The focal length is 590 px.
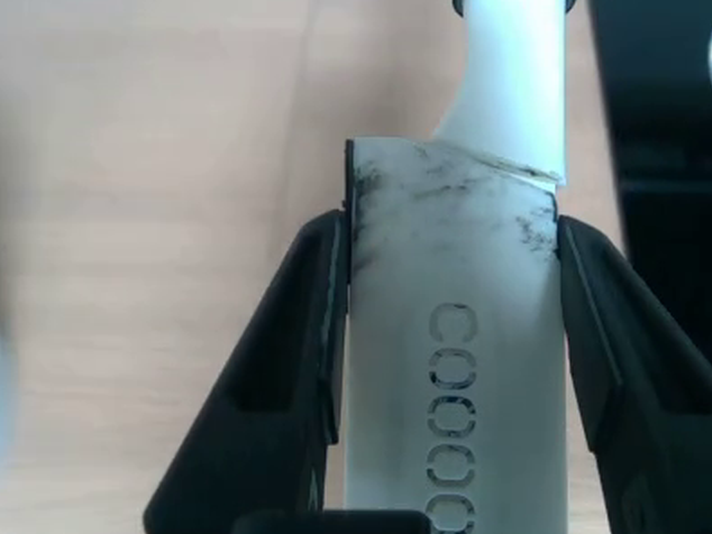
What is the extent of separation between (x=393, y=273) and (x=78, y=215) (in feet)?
1.06

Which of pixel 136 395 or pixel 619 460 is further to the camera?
pixel 136 395

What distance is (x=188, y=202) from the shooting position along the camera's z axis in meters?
0.39

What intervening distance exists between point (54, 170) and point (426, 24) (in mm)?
286

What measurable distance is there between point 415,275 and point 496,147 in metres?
0.04

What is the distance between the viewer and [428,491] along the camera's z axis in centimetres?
12.5

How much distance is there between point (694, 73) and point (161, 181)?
1.224 ft

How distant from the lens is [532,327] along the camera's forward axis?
0.13 meters

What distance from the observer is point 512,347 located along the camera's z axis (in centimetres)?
13.3

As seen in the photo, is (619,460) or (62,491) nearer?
(619,460)

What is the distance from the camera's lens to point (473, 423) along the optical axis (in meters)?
0.13

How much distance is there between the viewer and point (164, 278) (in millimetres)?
369

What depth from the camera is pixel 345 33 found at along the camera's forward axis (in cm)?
44.4

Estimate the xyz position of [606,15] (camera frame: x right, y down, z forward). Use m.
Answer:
(0.184, -0.185, 0.409)

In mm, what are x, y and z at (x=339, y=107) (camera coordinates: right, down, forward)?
(-11, -114, 417)

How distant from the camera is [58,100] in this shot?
445mm

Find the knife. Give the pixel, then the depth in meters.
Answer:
(456, 287), 0.137 meters

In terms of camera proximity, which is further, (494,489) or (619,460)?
(494,489)
